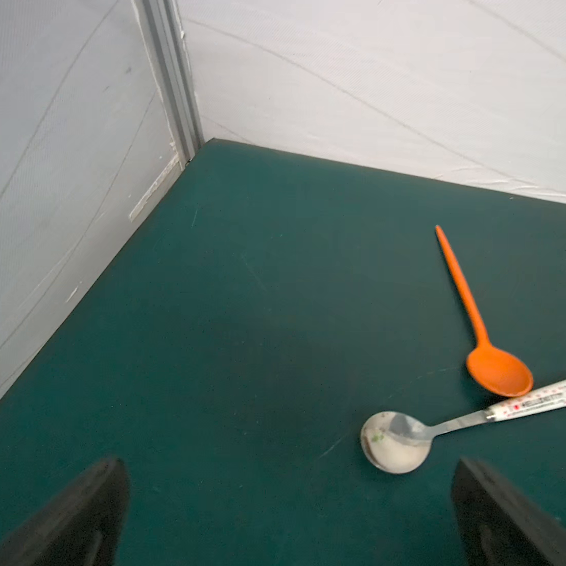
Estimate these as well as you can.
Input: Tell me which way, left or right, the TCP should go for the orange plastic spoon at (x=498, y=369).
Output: right
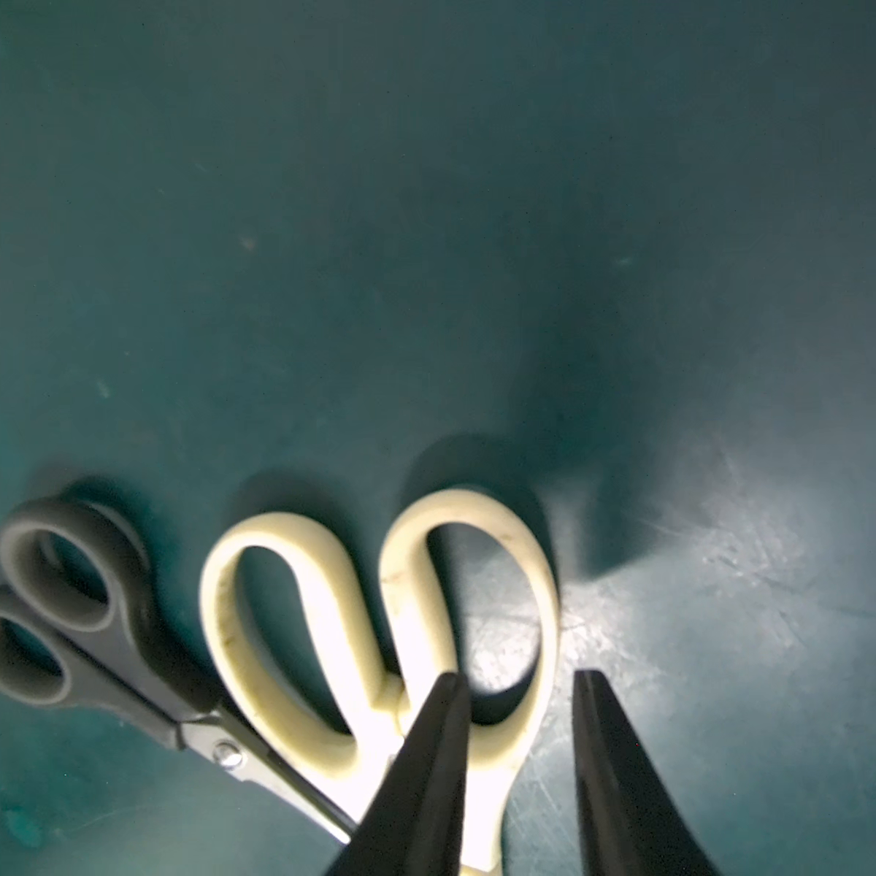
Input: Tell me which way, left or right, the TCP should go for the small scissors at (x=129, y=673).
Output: left
